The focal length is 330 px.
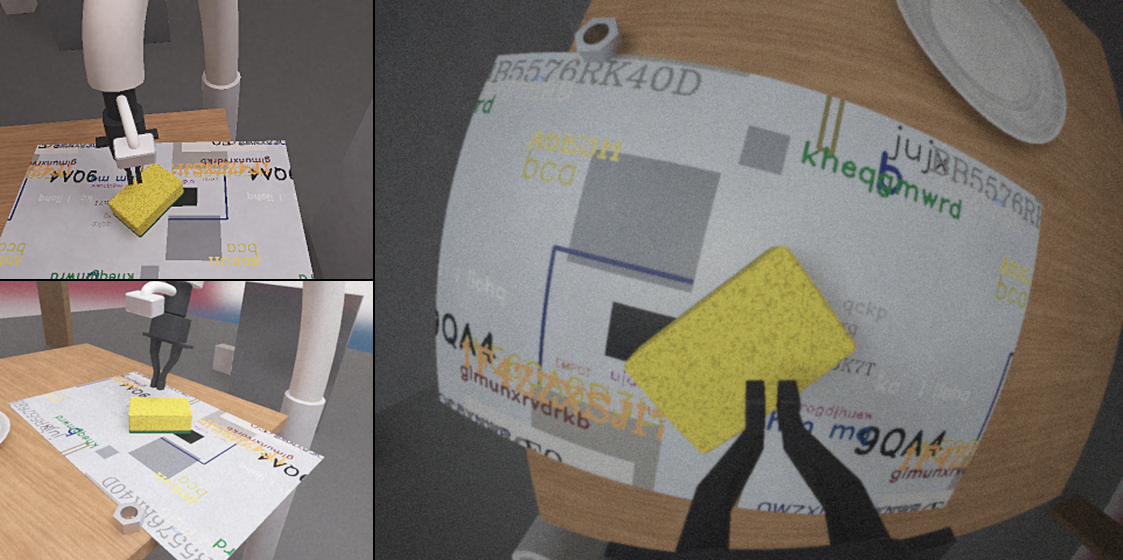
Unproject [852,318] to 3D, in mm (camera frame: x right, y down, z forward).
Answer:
(70, 26, 213)

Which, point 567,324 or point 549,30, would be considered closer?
point 567,324

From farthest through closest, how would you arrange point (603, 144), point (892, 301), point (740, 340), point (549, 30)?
point (549, 30) > point (892, 301) > point (603, 144) > point (740, 340)

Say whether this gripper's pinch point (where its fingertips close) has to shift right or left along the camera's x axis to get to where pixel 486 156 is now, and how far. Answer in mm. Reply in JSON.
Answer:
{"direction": "left", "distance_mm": 215}

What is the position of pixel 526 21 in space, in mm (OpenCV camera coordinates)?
(-453, -527, 406)

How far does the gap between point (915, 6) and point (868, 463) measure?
38.8cm

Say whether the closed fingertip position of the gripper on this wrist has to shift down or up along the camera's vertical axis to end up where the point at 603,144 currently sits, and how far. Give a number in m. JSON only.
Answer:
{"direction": "up", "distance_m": 0.144}

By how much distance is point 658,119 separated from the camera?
0.194 meters

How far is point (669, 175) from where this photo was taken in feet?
0.649

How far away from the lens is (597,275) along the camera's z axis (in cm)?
20.0

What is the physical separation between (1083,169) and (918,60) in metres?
0.256

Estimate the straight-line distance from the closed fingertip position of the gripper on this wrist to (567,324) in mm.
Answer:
149

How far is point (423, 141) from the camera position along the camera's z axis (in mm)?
286

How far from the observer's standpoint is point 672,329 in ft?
0.549

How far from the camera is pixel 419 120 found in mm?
262

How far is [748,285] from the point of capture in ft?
0.547

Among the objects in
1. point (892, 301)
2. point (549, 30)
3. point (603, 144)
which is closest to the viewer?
point (603, 144)

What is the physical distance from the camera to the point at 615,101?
191 millimetres

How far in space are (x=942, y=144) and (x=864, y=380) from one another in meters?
0.189

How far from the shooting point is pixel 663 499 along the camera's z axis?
8.64 inches

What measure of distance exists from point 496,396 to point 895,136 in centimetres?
37.2

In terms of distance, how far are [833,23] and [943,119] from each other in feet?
0.380

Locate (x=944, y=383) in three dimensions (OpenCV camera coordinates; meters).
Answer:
(0.158, 0.084, 0.224)

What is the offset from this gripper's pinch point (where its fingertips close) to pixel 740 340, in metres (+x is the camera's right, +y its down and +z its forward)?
(-0.014, -0.021, 0.025)

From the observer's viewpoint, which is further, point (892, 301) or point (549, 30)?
point (549, 30)

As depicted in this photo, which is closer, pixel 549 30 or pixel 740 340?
pixel 740 340

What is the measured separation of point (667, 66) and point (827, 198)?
145mm
